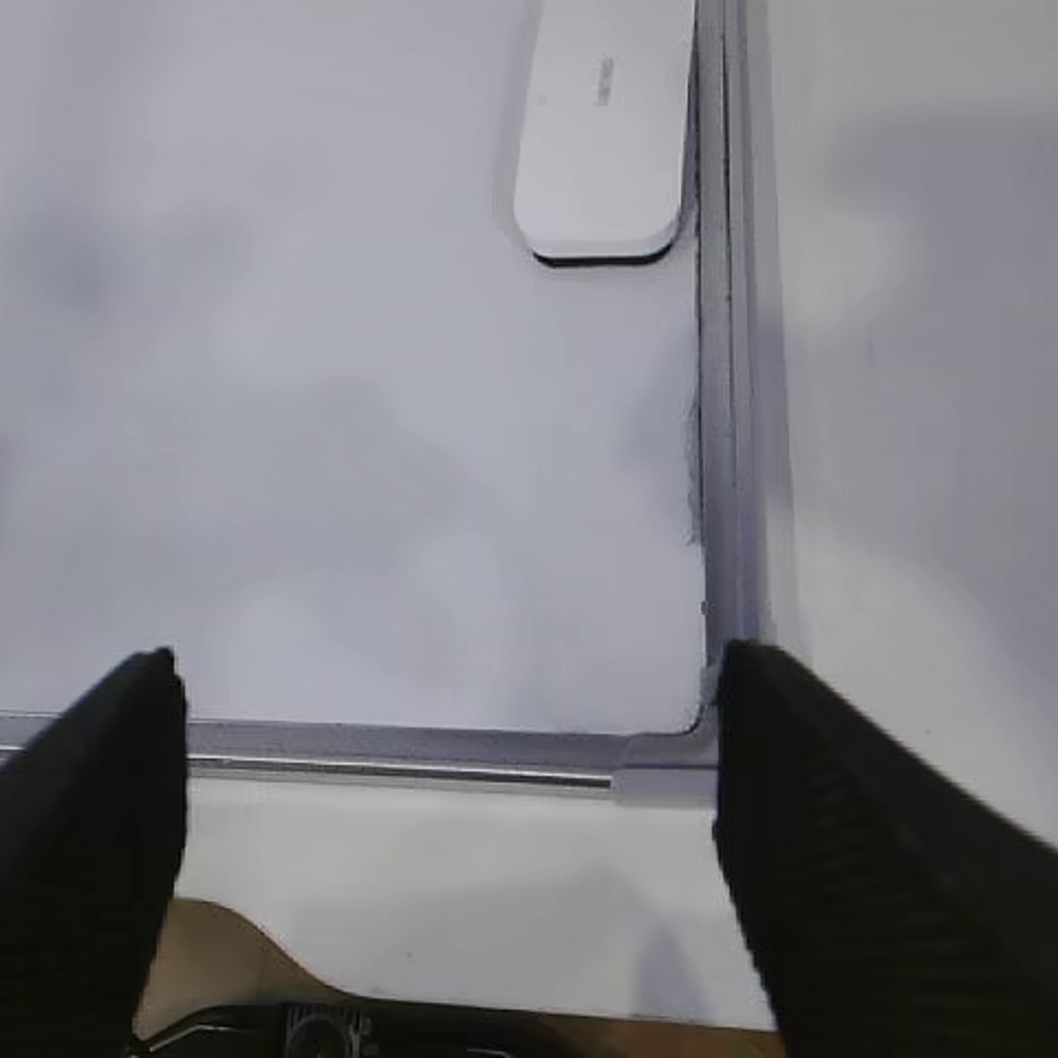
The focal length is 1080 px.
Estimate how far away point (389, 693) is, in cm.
36.2
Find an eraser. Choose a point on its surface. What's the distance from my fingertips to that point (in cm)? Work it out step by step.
Where the fingertips would meet: pixel (444, 715), depth: about 12.1 cm
Eraser: pixel (607, 126), depth: about 40.2 cm
Forward = object depth - fingertip depth = 40.2 - 12.1 = 28.1 cm
Right of the fingertips: about 5.8 cm
Down from the fingertips: about -16.0 cm
Straight-line distance = sqrt(forward^2 + right^2 + down^2) = sqrt(28.1^2 + 5.8^2 + (-16.0)^2) = 32.9 cm
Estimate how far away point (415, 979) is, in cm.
33.3
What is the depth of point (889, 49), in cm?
44.2
